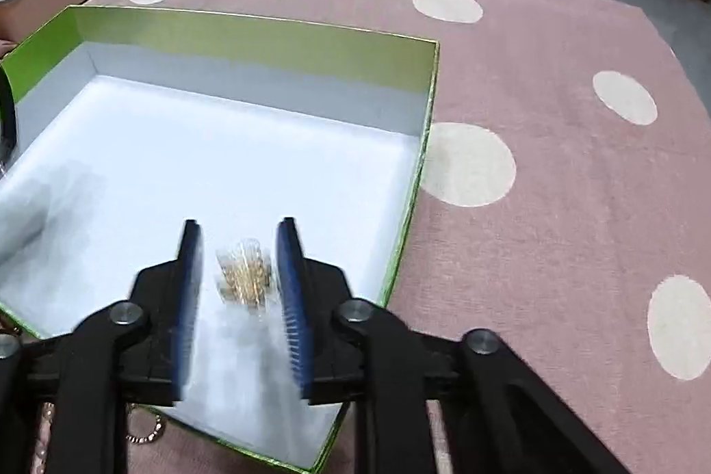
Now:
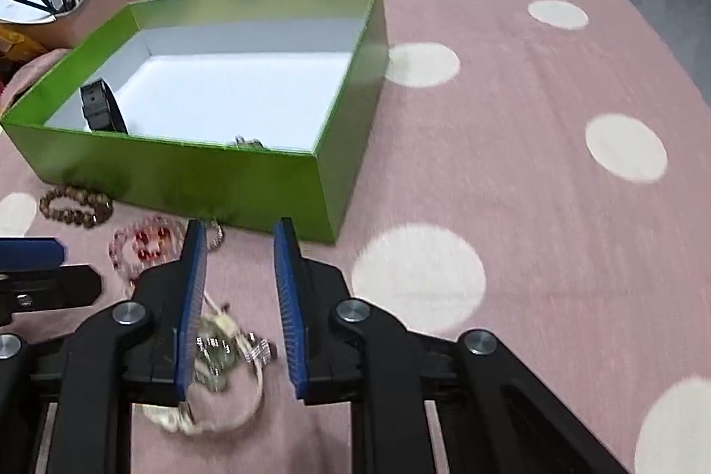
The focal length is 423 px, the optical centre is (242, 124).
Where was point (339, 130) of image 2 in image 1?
hidden
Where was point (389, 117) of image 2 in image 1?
[415, 256]
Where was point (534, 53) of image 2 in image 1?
[601, 162]
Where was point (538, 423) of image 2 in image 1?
on the gripper
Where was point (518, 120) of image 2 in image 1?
[577, 281]
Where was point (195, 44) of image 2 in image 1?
[154, 72]
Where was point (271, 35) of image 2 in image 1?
[259, 82]
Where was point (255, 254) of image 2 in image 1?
[205, 458]
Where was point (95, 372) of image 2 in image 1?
on the gripper
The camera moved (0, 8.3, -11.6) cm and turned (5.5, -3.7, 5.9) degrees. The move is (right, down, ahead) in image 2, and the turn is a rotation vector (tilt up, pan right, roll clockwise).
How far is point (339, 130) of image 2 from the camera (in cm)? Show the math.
In image 1: hidden, so can't triangulate
Estimated depth ≈ 21.7 cm
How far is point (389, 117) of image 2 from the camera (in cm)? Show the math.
In image 1: (415, 256)
Lens distortion: too large to triangulate
Estimated depth ≈ 30.2 cm
